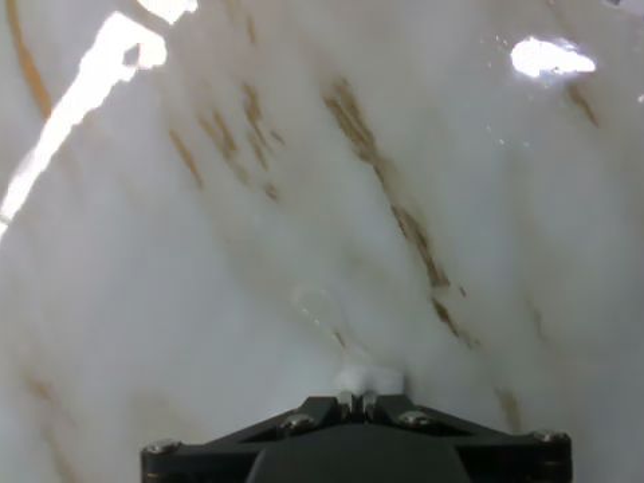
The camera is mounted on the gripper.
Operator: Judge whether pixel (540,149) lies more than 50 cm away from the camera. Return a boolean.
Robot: False
